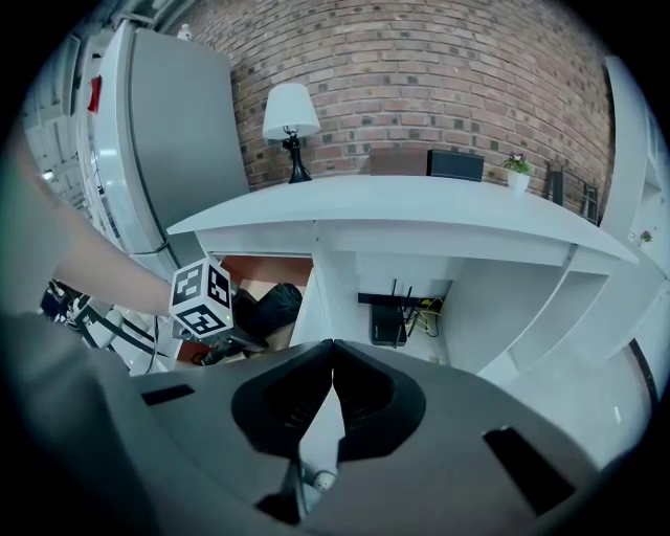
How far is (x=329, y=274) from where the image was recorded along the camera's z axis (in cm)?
32.5

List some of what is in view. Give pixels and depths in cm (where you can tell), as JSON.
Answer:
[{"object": "grey fridge", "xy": [173, 148]}, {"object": "black router", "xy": [389, 319], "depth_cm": 82.5}, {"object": "umbrella", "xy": [270, 307], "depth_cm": 27.3}]

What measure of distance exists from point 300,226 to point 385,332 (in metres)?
0.74

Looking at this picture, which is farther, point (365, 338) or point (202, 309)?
point (365, 338)

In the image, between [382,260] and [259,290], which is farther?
[382,260]

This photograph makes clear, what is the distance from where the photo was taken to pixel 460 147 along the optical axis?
1.468ft

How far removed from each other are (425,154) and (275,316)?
2.076 ft

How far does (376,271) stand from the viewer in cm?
81.9

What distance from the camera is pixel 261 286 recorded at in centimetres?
41.7

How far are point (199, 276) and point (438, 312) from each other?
104.9cm

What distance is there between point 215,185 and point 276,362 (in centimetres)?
73.1

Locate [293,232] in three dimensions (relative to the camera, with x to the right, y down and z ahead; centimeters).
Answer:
(-6.7, -5.1, 24.1)

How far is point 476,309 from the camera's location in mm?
471

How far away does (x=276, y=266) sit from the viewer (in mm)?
353

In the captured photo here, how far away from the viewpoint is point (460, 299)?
606 mm

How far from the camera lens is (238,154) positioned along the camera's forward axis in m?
0.59

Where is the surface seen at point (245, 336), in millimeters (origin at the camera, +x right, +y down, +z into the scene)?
(-155, 122, 234)

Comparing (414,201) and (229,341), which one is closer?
(414,201)
